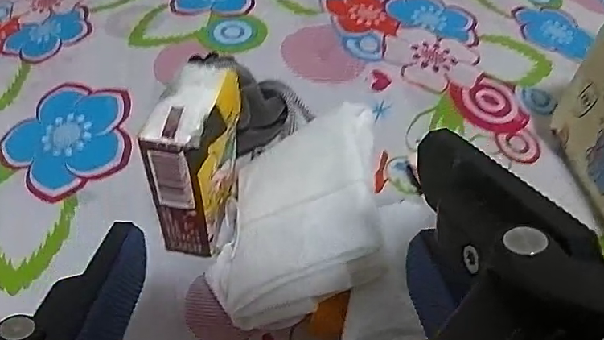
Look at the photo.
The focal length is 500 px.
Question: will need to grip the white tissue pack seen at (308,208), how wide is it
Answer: around 7.7 cm

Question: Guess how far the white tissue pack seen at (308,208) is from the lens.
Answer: around 18.2 cm

